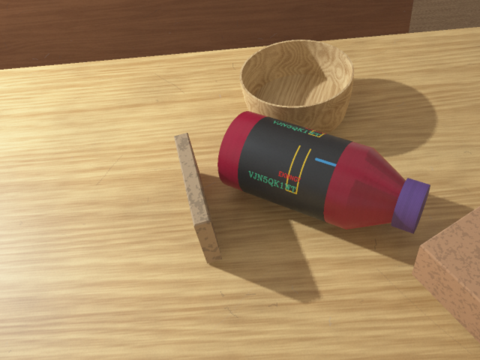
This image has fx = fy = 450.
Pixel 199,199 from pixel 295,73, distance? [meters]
0.177 meters
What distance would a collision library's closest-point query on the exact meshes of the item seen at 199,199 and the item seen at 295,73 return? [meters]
0.056 meters
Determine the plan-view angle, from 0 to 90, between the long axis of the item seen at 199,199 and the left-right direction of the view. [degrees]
76 degrees
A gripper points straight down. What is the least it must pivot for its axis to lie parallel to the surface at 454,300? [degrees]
0 degrees
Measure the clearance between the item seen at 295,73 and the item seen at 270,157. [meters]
0.012 meters
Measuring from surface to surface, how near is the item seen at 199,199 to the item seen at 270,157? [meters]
0.012 meters
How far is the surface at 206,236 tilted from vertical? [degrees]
0 degrees
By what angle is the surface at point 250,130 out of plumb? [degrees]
81 degrees
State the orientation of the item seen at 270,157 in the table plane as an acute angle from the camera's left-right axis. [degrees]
31 degrees
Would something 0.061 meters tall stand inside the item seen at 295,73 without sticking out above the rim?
No
